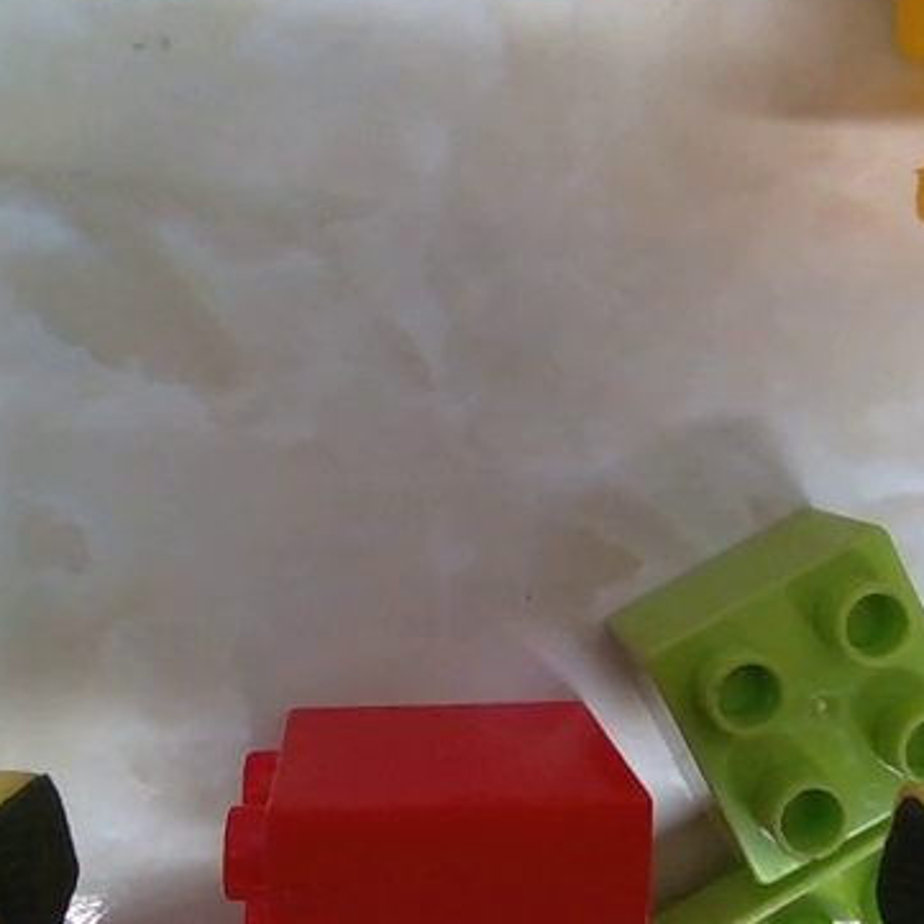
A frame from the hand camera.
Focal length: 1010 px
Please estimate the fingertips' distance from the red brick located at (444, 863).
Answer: 0.7 centimetres
